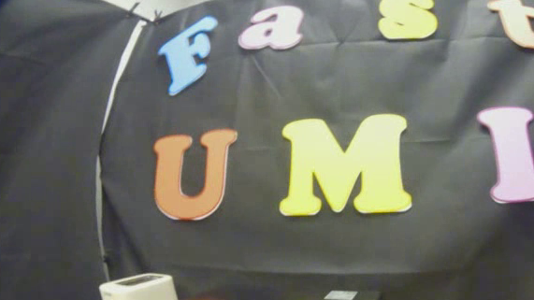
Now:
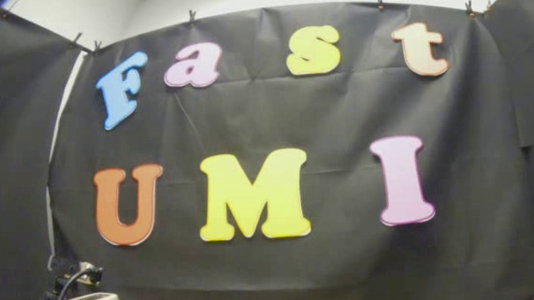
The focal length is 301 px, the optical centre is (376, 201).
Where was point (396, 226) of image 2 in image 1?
[508, 204]
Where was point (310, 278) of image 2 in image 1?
[408, 261]
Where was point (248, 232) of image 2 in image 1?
[337, 206]
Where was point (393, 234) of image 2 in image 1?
[503, 212]
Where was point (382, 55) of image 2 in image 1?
[480, 25]
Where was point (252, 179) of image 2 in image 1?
[343, 146]
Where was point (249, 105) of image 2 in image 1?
[338, 68]
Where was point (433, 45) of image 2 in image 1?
[530, 19]
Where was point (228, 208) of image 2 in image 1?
[315, 179]
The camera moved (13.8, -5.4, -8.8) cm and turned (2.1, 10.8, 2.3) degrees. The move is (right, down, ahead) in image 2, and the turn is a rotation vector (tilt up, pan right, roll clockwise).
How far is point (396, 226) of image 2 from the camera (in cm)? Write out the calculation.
Same point in image 1: (508, 204)
Lens distortion: too large to triangulate
Depth ≈ 86.3 cm
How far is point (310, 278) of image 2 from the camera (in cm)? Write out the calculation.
Same point in image 1: (408, 261)
Lens distortion: too large to triangulate
Depth ≈ 82.5 cm
